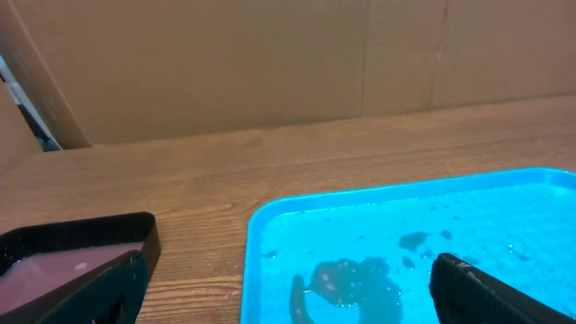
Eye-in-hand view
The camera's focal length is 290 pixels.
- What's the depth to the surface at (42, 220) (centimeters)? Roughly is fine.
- 41 cm.
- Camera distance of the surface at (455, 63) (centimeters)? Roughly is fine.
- 56 cm.
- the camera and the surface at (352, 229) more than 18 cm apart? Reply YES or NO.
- YES.
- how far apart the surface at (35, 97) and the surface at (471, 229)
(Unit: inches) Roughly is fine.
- 31 in.
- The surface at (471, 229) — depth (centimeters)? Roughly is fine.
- 32 cm.
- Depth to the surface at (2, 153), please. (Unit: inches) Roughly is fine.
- 22 in.
